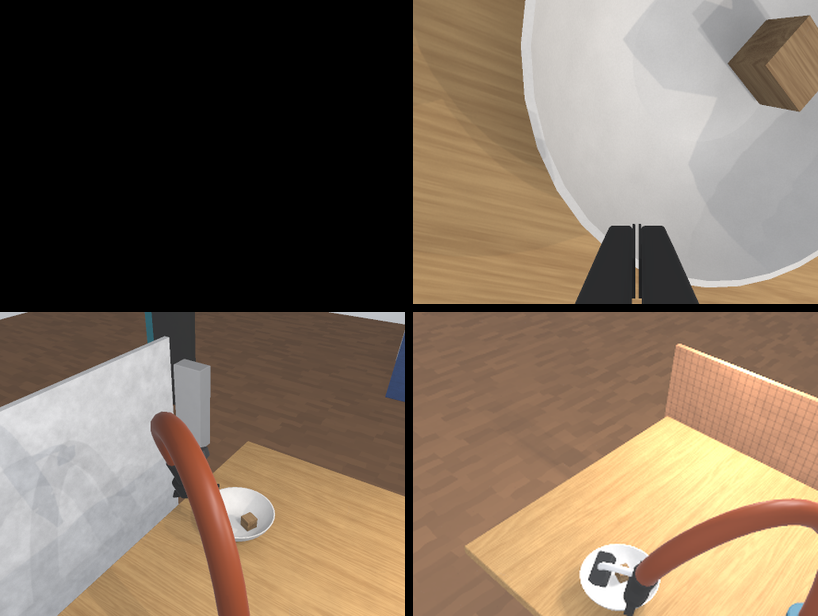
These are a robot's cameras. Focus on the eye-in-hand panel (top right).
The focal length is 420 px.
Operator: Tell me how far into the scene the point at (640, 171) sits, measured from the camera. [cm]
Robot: 19.5 cm
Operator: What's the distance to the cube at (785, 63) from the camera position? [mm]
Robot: 179 mm
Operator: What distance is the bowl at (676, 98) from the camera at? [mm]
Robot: 202 mm
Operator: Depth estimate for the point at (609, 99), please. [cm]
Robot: 18.9 cm
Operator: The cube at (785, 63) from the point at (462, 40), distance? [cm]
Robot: 13.6 cm
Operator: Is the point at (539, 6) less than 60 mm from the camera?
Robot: no
